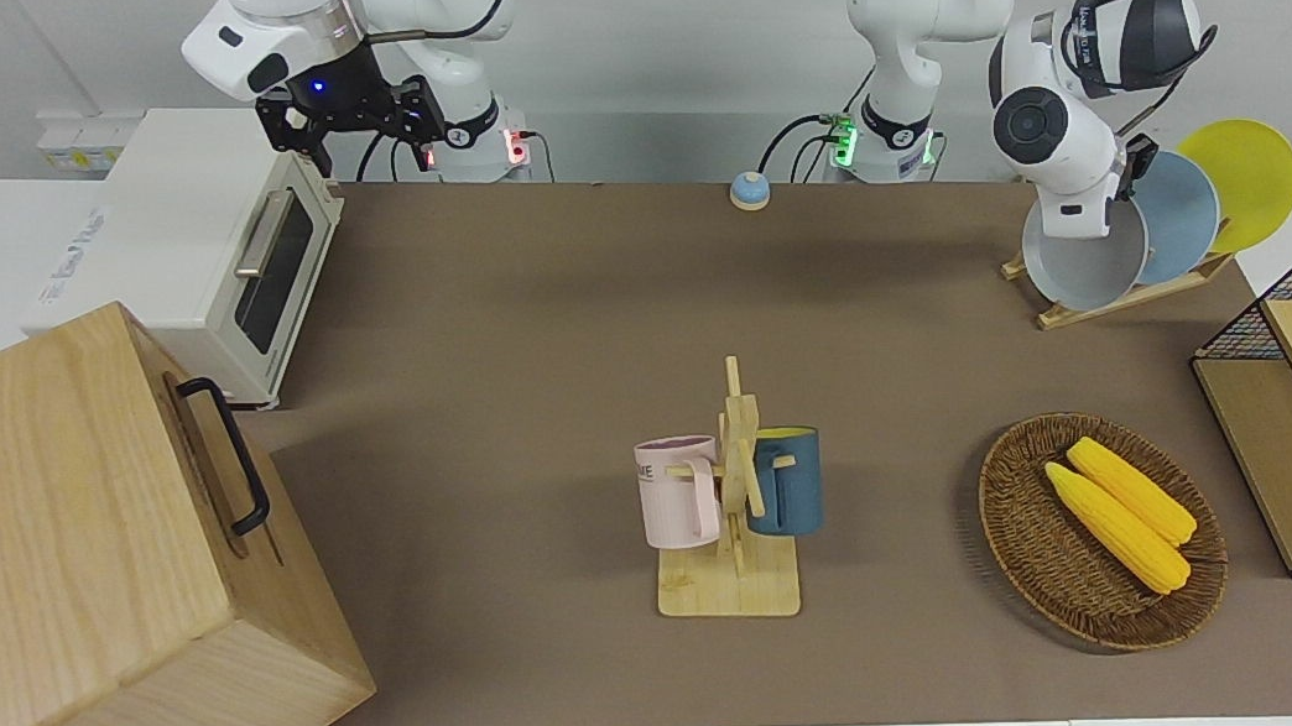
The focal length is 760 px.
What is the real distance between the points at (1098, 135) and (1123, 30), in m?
0.10
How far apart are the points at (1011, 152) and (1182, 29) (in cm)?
17.3
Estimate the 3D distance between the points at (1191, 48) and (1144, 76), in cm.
4.2
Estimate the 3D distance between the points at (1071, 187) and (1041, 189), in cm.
4.6
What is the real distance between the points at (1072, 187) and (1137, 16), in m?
0.18
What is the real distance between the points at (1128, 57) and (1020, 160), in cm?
12.8
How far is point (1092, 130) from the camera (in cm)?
73.4
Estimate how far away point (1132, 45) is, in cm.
70.0
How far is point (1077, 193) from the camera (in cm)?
82.4
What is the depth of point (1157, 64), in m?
0.70
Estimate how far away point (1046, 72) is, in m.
0.73
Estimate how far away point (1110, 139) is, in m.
0.79
